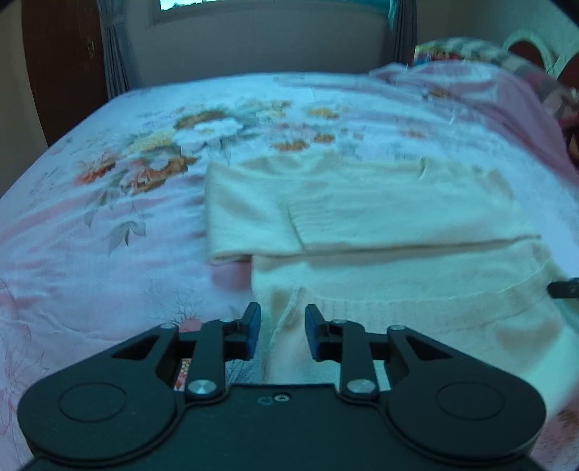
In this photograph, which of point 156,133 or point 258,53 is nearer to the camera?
point 156,133

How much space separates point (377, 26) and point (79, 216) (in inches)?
78.11

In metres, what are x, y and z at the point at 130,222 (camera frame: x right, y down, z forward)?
(-0.182, -0.027, 0.285)

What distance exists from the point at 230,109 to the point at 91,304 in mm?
519

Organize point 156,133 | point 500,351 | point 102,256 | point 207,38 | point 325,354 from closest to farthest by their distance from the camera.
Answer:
point 325,354 → point 500,351 → point 102,256 → point 156,133 → point 207,38

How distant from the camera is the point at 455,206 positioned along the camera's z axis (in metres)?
0.28

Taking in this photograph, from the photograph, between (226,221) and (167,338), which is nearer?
(167,338)

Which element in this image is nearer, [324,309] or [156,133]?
[324,309]

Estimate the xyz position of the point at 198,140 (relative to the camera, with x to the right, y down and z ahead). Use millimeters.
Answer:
(-149, -185, 434)

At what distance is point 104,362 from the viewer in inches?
2.36

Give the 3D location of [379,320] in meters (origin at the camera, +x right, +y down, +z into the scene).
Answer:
(0.072, 0.056, 0.186)

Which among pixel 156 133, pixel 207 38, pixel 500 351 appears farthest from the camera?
pixel 207 38

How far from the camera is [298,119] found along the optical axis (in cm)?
49.7

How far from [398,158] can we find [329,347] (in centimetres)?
36.4

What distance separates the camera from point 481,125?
0.56 meters

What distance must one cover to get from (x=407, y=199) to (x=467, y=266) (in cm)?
10.8

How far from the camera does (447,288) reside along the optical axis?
0.20m

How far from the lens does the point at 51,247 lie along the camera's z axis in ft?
0.84

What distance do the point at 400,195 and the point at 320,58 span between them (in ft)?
5.39

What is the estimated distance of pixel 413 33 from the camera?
1.21 m

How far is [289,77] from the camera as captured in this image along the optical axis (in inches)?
34.15

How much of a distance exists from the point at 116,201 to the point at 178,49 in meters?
1.66

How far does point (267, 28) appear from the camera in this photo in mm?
1308
